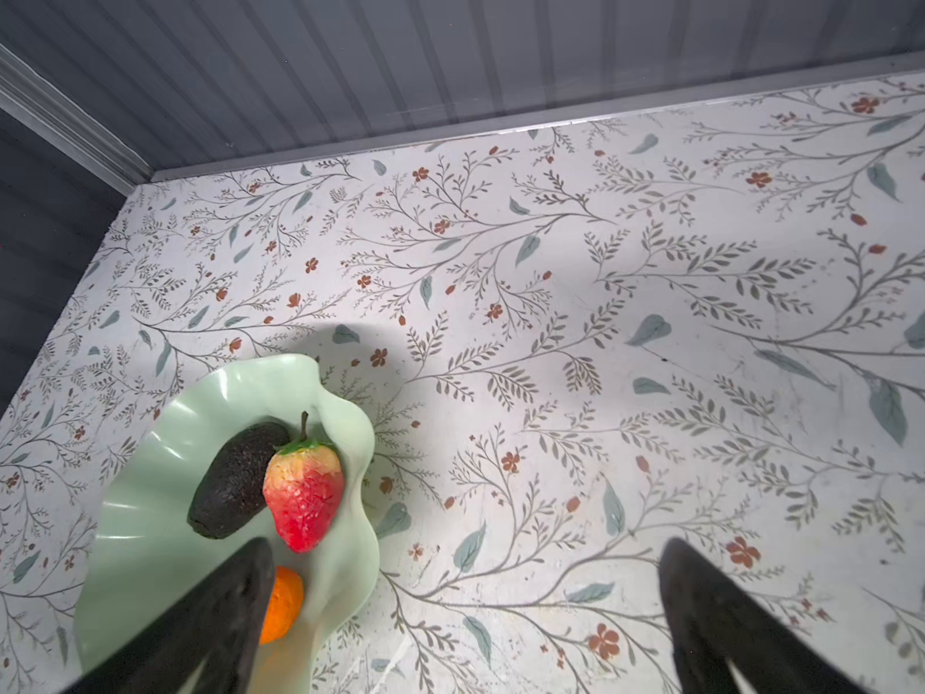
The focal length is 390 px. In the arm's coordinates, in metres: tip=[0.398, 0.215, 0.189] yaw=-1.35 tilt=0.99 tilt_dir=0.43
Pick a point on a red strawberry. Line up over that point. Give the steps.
Red strawberry: at (304, 492)
Going straight down, the gripper lands at: (547, 558)
Offset right in the image ≈ -0.152 m
Offset up in the image ≈ 0.038 m
Image right, in the arm's axes = (cos(yaw), sin(yaw)) = (cos(-1.35), sin(-1.35)) = (0.219, -0.976)
Image up, in the arm's axes = (-sin(yaw), cos(yaw)) = (0.976, 0.219)
Move = offset right × image right + offset up × image up = -0.152 × (0.219, -0.976) + 0.038 × (0.976, 0.219) = (0.004, 0.157) m
Goal = tip + move = (0.398, 0.215) + (0.004, 0.157) = (0.402, 0.372) m
Length of the move = √(0.004² + 0.157²) = 0.157 m
Lined up already (within 0.02 m)? 0.157 ≥ 0.02, so no
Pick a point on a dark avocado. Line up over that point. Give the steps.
Dark avocado: at (239, 480)
Going straight down, the gripper lands at: (547, 558)
Offset right in the image ≈ -0.209 m
Offset up in the image ≈ 0.048 m
Image right, in the arm's axes = (cos(yaw), sin(yaw)) = (cos(-1.35), sin(-1.35)) = (0.219, -0.976)
Image up, in the arm's axes = (-sin(yaw), cos(yaw)) = (0.976, 0.219)
Move = offset right × image right + offset up × image up = -0.209 × (0.219, -0.976) + 0.048 × (0.976, 0.219) = (0.001, 0.214) m
Goal = tip + move = (0.398, 0.215) + (0.001, 0.214) = (0.399, 0.429) m
Length of the move = √(0.001² + 0.214²) = 0.214 m
Lined up already (within 0.02 m)? 0.214 ≥ 0.02, so no
